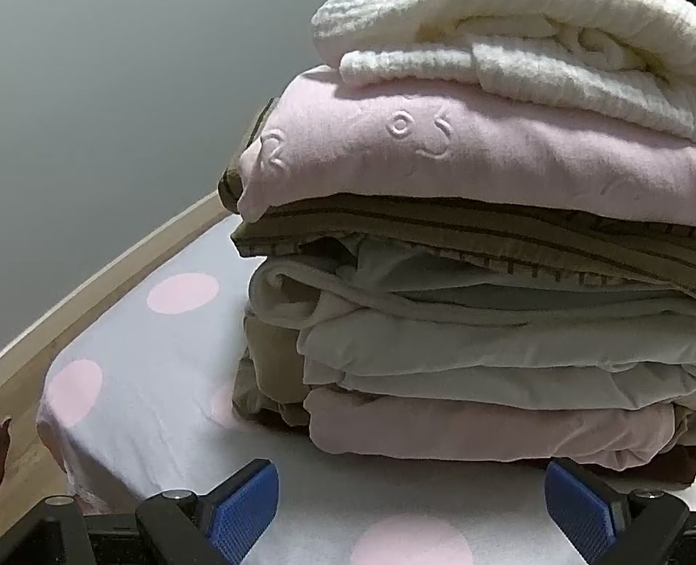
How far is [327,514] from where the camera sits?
0.290 m

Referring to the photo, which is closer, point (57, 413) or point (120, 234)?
point (57, 413)

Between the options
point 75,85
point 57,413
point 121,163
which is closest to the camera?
point 57,413

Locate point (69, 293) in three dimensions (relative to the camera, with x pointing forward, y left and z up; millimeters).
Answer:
(1315, 756, -11)

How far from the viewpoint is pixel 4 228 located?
110.3 cm

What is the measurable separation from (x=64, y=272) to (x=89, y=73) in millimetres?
514

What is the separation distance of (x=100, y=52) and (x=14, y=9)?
28.1 cm

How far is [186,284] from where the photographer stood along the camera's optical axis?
0.531m

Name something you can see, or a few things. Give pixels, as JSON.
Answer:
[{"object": "brown striped garment", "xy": [506, 248]}]

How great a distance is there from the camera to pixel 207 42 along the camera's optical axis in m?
1.448

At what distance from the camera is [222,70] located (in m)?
1.531

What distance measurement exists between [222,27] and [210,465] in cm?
148.2

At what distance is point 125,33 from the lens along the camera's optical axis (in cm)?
121.4

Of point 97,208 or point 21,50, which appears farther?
point 97,208

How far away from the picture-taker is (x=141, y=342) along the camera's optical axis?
458mm

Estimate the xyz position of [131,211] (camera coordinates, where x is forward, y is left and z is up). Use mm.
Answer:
(1418, 610, 209)

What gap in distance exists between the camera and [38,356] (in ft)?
4.093

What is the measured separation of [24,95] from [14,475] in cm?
85.1
